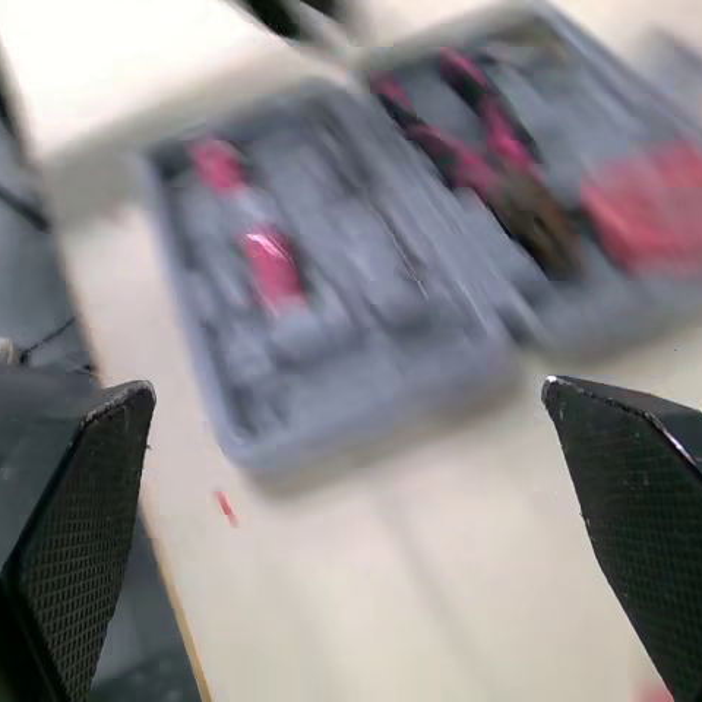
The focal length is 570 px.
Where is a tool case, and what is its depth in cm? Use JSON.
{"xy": [411, 321], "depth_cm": 23.5}
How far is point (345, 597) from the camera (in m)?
0.196
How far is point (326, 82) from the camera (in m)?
0.346
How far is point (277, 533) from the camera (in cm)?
21.1
